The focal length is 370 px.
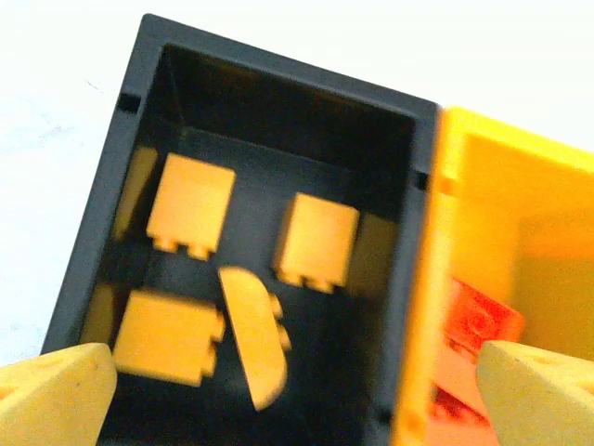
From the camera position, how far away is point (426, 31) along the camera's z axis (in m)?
0.243

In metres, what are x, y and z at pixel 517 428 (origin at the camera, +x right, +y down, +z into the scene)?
(0.049, 0.044, 0.078)

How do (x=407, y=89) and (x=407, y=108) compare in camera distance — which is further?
(x=407, y=89)

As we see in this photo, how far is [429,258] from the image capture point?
0.450 ft

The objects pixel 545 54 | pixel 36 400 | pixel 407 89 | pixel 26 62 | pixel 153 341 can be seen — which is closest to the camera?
pixel 36 400

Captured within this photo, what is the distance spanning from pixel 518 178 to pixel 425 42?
4.68 inches

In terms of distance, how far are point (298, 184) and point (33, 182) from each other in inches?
5.49

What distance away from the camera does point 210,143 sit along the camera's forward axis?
0.204m

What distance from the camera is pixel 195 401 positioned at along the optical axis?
7.35 inches

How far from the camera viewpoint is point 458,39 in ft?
0.813

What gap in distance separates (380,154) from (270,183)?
6.4 cm

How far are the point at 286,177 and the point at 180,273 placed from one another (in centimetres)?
7.9

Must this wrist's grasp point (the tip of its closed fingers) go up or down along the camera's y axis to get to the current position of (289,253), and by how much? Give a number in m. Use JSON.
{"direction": "up", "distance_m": 0.021}

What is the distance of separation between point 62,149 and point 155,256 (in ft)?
0.247

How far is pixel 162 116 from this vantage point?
0.154 m

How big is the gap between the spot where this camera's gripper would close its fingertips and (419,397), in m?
0.063

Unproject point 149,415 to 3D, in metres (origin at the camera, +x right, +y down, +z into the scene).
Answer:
(-0.066, 0.089, 0.168)

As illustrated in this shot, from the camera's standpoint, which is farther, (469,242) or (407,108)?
(469,242)

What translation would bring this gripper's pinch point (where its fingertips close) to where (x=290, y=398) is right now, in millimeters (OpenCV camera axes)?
(-1, 58, 103)

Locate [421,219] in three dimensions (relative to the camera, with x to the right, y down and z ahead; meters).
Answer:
(0.050, -0.002, 0.140)

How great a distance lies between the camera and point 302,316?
0.202 m

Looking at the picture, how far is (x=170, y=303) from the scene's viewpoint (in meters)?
0.161

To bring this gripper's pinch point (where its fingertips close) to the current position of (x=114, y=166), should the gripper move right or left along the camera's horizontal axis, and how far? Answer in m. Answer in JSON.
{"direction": "left", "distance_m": 0.060}

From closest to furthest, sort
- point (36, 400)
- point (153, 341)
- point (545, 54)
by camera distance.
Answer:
1. point (36, 400)
2. point (153, 341)
3. point (545, 54)

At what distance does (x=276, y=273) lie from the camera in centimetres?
20.3

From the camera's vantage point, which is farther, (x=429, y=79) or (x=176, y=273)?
(x=429, y=79)

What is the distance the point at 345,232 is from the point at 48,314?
0.154 metres
